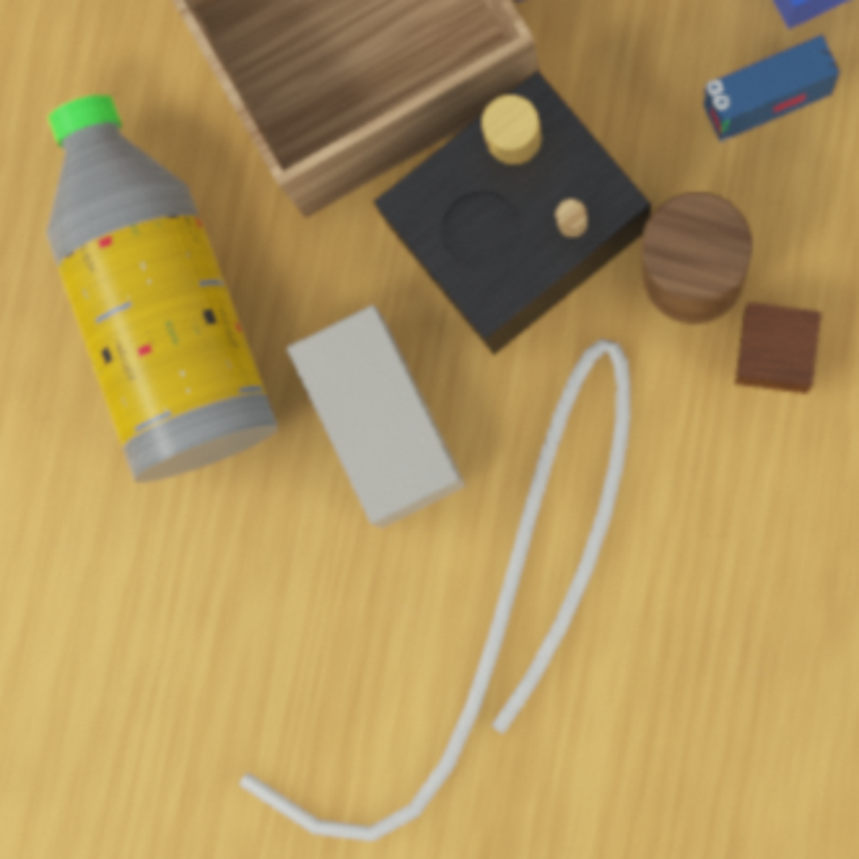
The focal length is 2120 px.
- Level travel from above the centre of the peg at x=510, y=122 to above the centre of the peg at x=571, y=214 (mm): 46mm
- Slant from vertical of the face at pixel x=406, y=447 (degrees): 90 degrees
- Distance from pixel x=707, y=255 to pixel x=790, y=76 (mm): 100mm
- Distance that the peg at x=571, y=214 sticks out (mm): 19mm
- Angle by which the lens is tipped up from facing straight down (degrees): 8 degrees
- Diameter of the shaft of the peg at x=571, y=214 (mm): 12mm
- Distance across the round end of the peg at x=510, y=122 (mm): 23mm
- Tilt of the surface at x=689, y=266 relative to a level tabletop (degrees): 0 degrees
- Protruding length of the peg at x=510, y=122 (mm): 28mm
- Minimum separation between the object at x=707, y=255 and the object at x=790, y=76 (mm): 39mm
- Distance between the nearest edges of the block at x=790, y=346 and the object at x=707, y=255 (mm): 5mm
